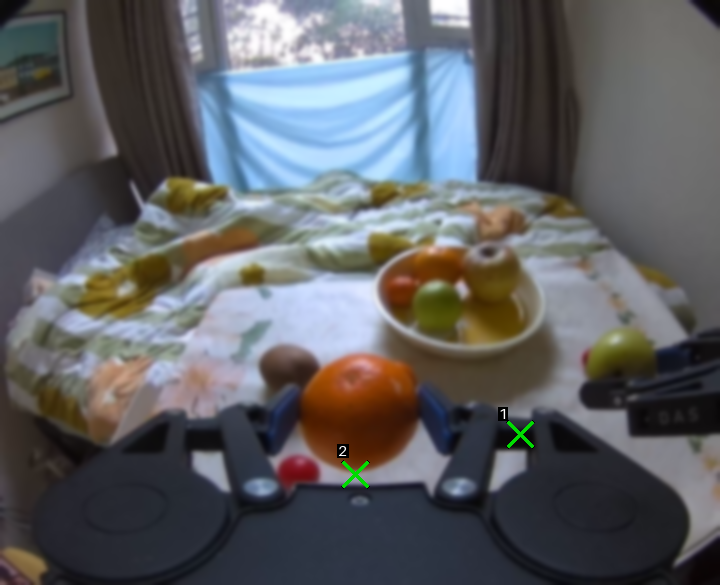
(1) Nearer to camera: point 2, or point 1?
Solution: point 1
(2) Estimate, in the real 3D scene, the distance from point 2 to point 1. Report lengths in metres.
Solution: approx. 0.18 m
